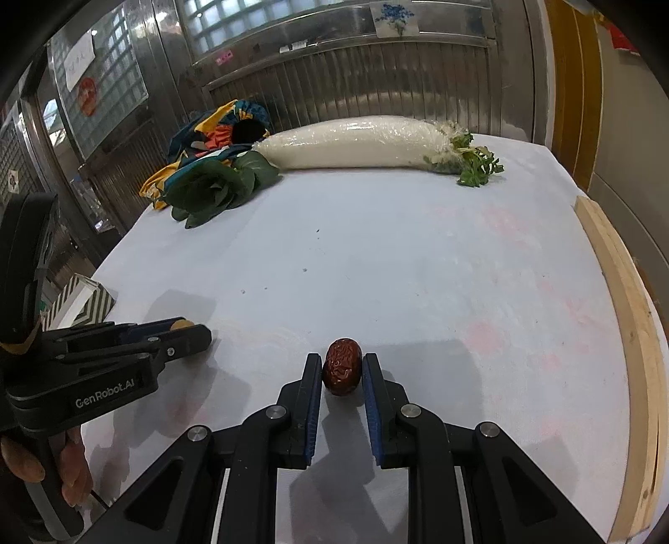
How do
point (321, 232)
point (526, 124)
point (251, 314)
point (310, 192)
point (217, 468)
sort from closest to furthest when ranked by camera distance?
point (217, 468) < point (251, 314) < point (321, 232) < point (310, 192) < point (526, 124)

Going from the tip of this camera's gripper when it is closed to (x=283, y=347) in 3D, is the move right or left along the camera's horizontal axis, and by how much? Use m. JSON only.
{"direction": "left", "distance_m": 0.035}

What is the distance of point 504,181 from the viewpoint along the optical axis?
0.777ft

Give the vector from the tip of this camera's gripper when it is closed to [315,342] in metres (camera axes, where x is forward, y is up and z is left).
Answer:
(0.027, 0.009, 0.014)

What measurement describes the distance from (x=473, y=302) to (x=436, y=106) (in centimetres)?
44.5

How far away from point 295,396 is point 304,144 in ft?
1.041

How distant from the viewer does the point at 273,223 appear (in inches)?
10.22

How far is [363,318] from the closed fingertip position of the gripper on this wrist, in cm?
4.2

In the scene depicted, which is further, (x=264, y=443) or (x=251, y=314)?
(x=251, y=314)

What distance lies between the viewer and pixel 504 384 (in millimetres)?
112

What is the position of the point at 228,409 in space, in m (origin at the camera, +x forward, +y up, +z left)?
(0.137, -0.068, 0.066)

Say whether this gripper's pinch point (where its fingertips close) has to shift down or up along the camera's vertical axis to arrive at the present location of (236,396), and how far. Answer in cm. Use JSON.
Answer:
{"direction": "down", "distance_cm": 2.4}

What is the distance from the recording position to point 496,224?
191 mm

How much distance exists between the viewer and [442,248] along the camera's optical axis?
0.186 metres

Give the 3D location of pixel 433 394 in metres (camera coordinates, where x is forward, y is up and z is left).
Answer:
(0.120, -0.050, -0.050)

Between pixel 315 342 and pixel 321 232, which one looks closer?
pixel 315 342

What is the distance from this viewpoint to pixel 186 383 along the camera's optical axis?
15.3 cm

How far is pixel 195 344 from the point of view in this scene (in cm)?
15.3

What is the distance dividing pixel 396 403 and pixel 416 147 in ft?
0.910

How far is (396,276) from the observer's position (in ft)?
0.581

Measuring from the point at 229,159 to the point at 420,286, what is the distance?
0.417 meters

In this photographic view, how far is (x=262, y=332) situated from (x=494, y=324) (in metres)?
0.150

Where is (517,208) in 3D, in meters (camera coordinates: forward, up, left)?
(0.201, 0.089, -0.181)

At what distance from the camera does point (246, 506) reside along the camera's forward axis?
4.2cm

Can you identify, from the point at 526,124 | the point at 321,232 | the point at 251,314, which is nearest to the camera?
the point at 251,314

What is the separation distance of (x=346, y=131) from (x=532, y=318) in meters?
0.283
